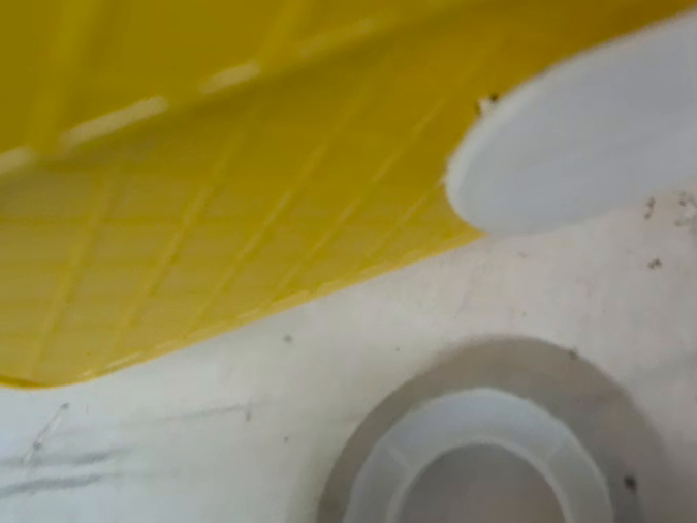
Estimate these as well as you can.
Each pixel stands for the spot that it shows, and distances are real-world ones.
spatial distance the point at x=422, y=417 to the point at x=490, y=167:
2.1 in
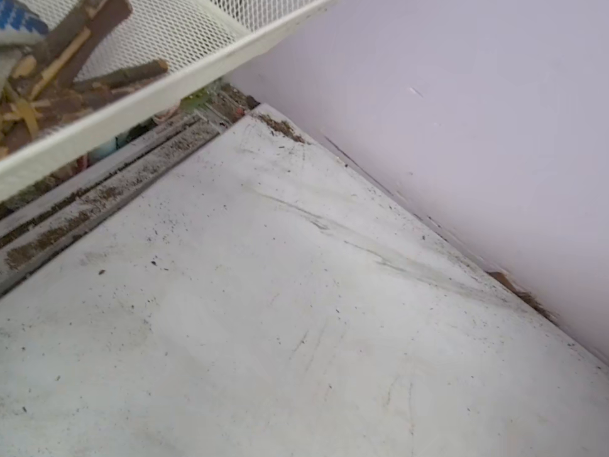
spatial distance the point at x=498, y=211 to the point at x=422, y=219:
2.5 in
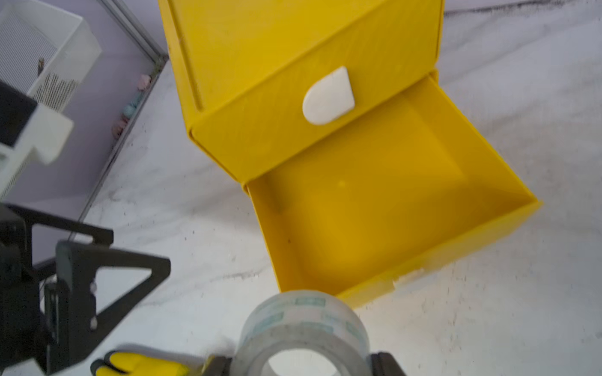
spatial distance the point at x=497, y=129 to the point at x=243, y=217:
13.7 in
